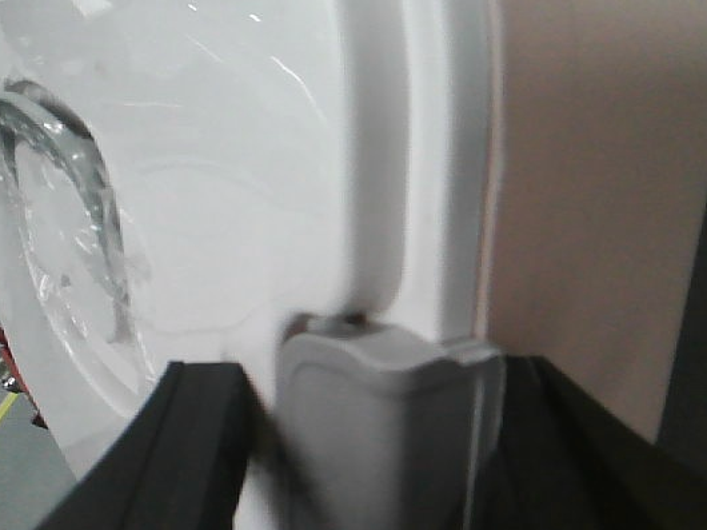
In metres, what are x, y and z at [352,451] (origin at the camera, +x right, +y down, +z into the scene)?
(0.000, 0.026, 0.093)

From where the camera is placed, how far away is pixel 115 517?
74 mm

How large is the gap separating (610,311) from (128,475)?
0.084m

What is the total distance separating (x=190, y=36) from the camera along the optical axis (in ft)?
0.364

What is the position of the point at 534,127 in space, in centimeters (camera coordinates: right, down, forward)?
(2.5, -1.9, 9.0)

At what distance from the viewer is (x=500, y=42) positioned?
83 millimetres

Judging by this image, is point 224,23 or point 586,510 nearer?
point 586,510

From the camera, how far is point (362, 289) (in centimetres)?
9.4

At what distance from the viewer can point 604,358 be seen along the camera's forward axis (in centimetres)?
12.5

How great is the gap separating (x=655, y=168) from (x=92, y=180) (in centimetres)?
12.6

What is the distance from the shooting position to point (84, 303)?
0.201 m

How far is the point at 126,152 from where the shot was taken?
0.145m

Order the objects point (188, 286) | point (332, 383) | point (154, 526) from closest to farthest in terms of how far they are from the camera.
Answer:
point (154, 526) → point (332, 383) → point (188, 286)

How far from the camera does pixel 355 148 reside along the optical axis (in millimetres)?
87

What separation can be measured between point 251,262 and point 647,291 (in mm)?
74

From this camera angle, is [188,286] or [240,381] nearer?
[240,381]

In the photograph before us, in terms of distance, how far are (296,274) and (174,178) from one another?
4.3cm

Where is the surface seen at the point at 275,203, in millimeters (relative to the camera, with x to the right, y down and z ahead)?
(-12, -10, 104)

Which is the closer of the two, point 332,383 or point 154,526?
point 154,526

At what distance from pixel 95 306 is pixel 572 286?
13.7 cm

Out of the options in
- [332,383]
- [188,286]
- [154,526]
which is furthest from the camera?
[188,286]

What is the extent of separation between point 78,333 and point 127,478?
0.159 m

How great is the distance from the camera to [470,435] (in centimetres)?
9.2
